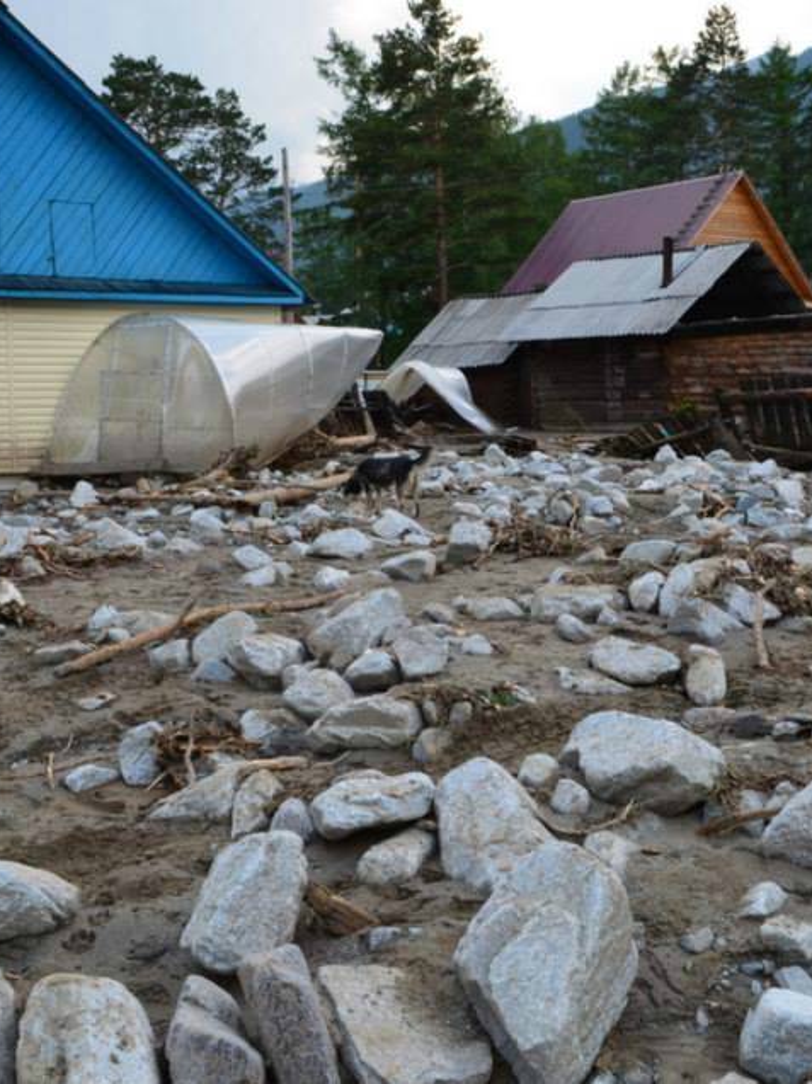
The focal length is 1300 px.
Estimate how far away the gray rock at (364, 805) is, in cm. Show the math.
Edge pixels: (309, 814), (435, 787)
Actual size ~ 33.6 cm
Apparent size = sqrt((435 - 309)**2 + (814 - 787)**2) = 129 px
Distance = focal length * actual size / apparent size = 1300 * 33.6 / 129 = 338.6 cm
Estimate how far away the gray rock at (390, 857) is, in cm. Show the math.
Edge pixels: (356, 876), (434, 842)
Actual size ~ 21.2 cm
Apparent size = sqrt((434 - 356)**2 + (876 - 842)**2) = 85 px
Distance = focal length * actual size / apparent size = 1300 * 21.2 / 85 = 324.2 cm
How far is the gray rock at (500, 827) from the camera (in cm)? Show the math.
Edge pixels: (440, 779), (514, 864)
Actual size ~ 28.5 cm
Apparent size = sqrt((514 - 440)**2 + (864 - 779)**2) = 113 px
Distance = focal length * actual size / apparent size = 1300 * 28.5 / 113 = 327.9 cm
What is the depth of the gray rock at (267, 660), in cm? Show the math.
Edge pixels: (229, 658), (305, 658)
Actual size ~ 28.8 cm
Apparent size = 305 - 229 = 76 px
Distance = focal length * actual size / apparent size = 1300 * 28.8 / 76 = 492.6 cm
